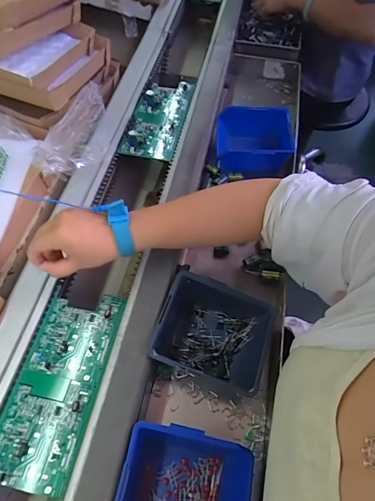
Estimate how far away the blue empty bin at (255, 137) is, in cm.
62.7
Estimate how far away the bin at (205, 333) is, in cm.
45.0
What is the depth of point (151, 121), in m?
0.623
